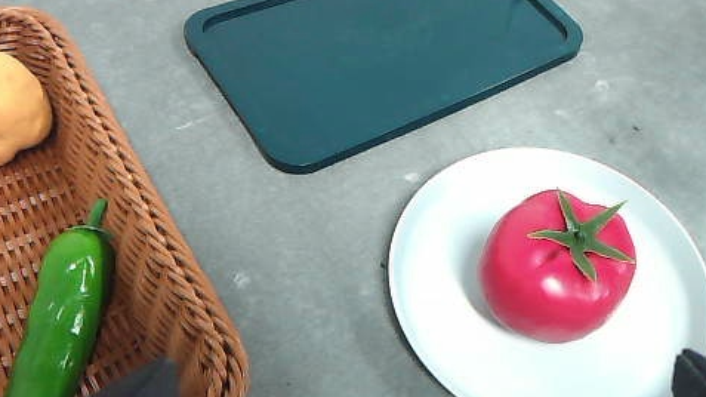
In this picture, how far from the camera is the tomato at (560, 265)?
0.332 meters.

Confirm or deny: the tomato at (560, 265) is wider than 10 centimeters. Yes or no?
No.

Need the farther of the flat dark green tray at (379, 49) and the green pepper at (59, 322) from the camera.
The flat dark green tray.

